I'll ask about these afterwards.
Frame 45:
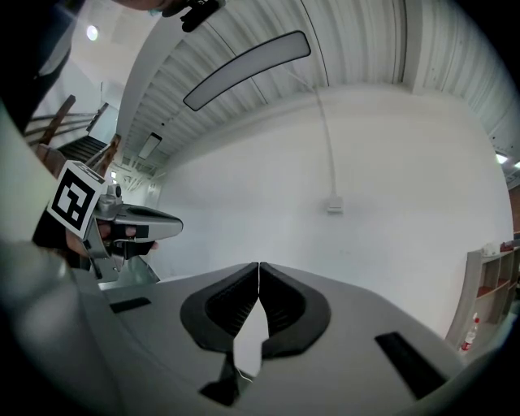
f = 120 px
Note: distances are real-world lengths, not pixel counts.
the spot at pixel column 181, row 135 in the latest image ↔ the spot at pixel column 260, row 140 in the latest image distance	173.2 centimeters.
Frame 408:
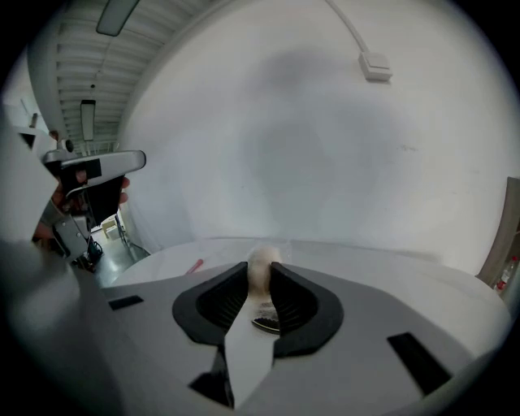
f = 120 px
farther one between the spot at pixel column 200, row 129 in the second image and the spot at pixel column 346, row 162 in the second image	The spot at pixel column 200, row 129 in the second image.
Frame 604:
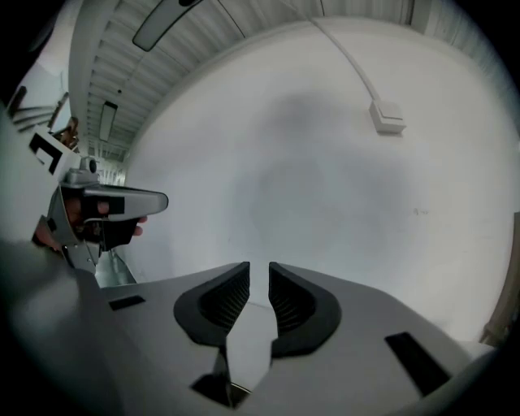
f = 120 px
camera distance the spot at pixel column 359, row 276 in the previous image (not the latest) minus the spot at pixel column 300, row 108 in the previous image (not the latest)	-6.0 centimeters.
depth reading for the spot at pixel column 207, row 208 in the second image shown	60.0 centimeters.
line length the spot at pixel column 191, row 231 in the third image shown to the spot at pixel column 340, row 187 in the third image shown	58.6 centimeters.
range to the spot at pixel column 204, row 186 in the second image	56.8 centimeters.
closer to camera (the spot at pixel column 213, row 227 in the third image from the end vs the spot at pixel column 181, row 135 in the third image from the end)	The spot at pixel column 213, row 227 in the third image from the end.
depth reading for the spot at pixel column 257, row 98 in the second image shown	35.2 centimeters.
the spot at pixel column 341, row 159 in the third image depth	28.4 centimeters.
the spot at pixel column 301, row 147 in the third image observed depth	33.1 centimeters.
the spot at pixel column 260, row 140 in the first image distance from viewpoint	106.6 centimeters.
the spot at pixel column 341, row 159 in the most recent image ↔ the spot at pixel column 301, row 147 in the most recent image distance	11.7 centimeters.
